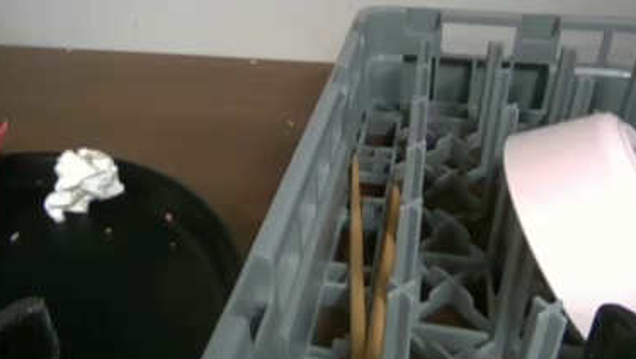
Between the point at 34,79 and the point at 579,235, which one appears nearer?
the point at 579,235

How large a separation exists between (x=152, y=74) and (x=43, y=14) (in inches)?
7.04

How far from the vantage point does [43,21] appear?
66.6 centimetres

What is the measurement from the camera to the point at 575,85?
0.474 m

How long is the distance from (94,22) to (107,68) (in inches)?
3.00

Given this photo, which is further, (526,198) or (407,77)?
(407,77)

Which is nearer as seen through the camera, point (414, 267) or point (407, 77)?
point (414, 267)

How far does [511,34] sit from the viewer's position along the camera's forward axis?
1.645 ft

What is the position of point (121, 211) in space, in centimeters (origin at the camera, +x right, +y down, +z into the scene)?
(-14.1, 2.3, 39.8)

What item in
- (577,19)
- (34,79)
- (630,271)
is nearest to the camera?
(630,271)

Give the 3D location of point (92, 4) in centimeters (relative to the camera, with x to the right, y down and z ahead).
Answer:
(-27.1, -21.0, 64.3)

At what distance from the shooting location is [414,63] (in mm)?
492

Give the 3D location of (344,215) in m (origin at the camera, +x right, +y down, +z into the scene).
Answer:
(0.018, 0.023, 0.374)

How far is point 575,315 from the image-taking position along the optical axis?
0.734ft

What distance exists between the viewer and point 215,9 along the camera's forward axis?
0.622 m

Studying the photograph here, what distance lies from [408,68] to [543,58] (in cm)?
11.6

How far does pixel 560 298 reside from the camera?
22.3cm

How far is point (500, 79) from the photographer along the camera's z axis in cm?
39.8

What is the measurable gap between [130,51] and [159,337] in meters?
0.459

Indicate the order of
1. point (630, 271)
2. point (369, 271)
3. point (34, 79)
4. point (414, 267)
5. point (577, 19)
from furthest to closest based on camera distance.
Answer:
1. point (34, 79)
2. point (577, 19)
3. point (369, 271)
4. point (414, 267)
5. point (630, 271)

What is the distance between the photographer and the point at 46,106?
54.8 centimetres

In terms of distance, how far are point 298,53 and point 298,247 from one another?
41.9cm

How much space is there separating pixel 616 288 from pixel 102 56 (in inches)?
23.90
